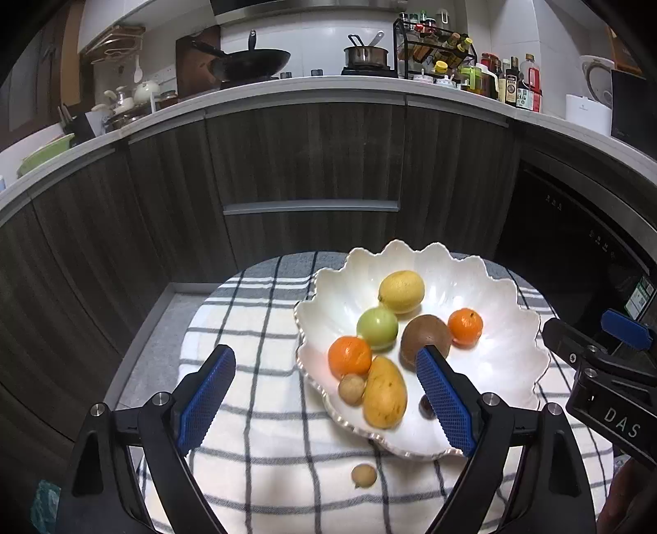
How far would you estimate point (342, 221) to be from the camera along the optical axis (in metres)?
0.805

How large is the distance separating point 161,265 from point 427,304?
3.558 feet

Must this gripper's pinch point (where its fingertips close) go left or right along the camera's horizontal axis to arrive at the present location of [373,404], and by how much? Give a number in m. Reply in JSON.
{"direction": "right", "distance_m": 0.040}

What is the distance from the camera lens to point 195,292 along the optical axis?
106.0 centimetres

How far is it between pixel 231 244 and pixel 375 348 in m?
0.764

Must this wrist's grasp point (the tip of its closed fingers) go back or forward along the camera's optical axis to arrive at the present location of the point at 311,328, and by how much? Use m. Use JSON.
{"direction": "forward", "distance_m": 0.130}

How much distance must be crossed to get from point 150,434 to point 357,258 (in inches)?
11.99

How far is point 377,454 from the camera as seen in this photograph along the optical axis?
193 mm

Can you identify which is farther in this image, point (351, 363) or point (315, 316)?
point (315, 316)

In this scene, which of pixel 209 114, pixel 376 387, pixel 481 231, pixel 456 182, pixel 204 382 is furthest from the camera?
pixel 481 231

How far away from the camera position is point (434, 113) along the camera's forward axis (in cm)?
55.6

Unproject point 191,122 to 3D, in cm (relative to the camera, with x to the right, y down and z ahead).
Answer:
(-41.4, -48.6, 58.6)

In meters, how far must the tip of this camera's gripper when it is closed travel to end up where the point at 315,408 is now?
0.143

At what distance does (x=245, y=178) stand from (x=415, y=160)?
1.726 feet

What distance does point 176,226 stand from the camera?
2.731 feet

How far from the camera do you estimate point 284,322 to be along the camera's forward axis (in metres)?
0.330

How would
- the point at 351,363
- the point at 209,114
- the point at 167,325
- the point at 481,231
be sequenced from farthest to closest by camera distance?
the point at 167,325
the point at 481,231
the point at 209,114
the point at 351,363

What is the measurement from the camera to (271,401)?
241 mm

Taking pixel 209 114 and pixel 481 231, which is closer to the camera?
pixel 209 114

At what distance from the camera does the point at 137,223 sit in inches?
30.46

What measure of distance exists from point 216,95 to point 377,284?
2.223 ft

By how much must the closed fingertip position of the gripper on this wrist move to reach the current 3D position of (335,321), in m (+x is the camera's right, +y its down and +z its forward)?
(0.011, 0.014, 0.166)

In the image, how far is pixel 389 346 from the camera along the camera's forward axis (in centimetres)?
28.5

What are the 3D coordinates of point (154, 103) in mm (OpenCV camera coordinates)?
(-848, -871, 795)

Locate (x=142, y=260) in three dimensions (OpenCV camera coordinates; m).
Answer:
(-0.746, -0.077, 0.828)

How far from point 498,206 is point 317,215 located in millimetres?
641

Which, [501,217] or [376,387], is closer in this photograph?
[376,387]
